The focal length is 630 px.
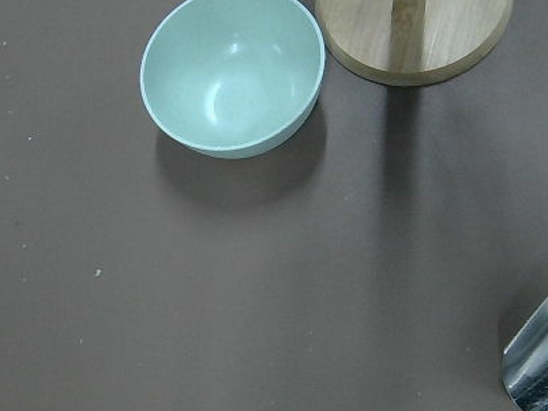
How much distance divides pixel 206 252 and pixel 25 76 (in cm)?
23.7

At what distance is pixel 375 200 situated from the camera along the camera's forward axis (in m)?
0.46

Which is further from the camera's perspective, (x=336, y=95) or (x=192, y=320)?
(x=336, y=95)

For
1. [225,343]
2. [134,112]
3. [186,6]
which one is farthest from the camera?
[134,112]

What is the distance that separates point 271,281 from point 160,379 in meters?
0.11

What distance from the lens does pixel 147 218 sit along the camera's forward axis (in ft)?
1.61

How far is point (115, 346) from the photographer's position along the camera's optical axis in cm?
46.0

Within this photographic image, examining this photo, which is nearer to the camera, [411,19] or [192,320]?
[192,320]

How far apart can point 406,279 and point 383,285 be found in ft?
0.05

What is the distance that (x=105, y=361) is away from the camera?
45.8 centimetres

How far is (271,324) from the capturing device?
1.457 ft

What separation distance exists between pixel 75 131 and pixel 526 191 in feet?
1.17

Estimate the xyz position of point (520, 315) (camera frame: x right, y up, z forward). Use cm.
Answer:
(16.4, -7.3, 41.5)

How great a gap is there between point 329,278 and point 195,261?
0.333ft

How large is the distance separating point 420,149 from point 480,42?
0.09m

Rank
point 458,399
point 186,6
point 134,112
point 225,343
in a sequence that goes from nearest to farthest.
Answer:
1. point 458,399
2. point 225,343
3. point 186,6
4. point 134,112

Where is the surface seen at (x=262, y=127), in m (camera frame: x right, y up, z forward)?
(-0.009, 0.059, 0.485)

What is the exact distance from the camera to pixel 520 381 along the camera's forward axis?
0.39 m

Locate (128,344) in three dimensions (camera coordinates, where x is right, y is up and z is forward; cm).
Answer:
(-10.7, -10.3, 45.9)

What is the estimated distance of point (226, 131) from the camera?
0.49 meters

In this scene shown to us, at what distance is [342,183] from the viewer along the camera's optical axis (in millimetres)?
470

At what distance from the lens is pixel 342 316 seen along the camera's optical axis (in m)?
0.44

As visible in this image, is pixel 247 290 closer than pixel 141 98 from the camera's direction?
Yes
